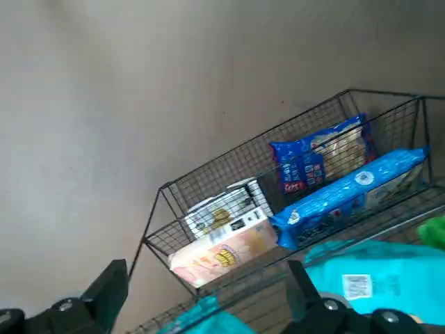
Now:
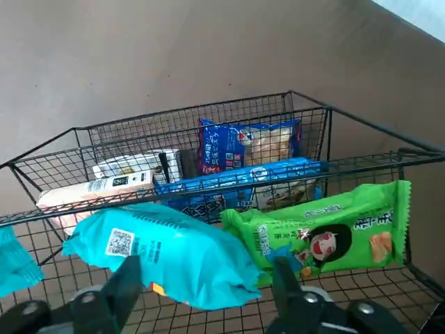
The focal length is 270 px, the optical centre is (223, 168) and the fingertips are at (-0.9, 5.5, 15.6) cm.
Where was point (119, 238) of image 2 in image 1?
[355, 282]
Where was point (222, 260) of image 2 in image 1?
out of view
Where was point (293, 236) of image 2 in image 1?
out of view
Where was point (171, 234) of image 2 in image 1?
[401, 265]
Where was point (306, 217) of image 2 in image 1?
out of view
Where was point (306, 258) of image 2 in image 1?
out of view
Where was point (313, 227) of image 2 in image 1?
out of view
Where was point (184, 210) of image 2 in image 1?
[303, 233]
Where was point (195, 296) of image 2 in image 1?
out of view
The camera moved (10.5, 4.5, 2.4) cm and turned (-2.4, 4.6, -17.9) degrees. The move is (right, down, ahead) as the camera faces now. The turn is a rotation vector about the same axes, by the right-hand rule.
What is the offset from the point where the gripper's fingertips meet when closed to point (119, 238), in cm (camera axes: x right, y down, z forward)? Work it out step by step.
Same point in image 1: (355, 282)
Lens distortion: small
With the camera's turn undone = (355, 282) rotated by (2.4, -4.6, 17.9) degrees = (290, 296)
Disparity in x = 290 − 119 = 171 px
Pixels from centre = 290 − 223 = 67 px
Depth = (focal length × move right − pixels from centre × move ahead) / disparity = (270 × 10.5 − 67 × 2.4) / 171 = (2835 − 160.8) / 171 = 2674.2 / 171 = 15.6 cm
Right of the camera = (x − centre x) × depth / focal length = (119 − 223) × 15.6 / 270 = -6.0 cm
Down from the camera = (y − centre y) × depth / focal length = (238 − 168) × 15.6 / 270 = 4.0 cm
From the fingertips = (right, down, depth) − fingertips = (-6.0, 4.0, 15.6) − (-0.9, 5.5, 15.6) = (-5.1, -1.5, 0.0) cm
Would closing now pinch that exact spot? no
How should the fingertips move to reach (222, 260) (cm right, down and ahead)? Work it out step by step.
Same point in image 1: out of view, so can't triangulate
Depth ≈ 14.3 cm
Right of the camera = (x − centre x) × depth / focal length = (222 − 223) × 14.3 / 270 = -0.1 cm
Down from the camera = (y − centre y) × depth / focal length = (260 − 168) × 14.3 / 270 = 4.9 cm
From the fingertips = (right, down, depth) − fingertips = (-0.1, 4.9, 14.3) − (-0.9, 5.5, 15.6) = (0.8, -0.6, -1.3) cm
Would closing now pinch that exact spot? yes
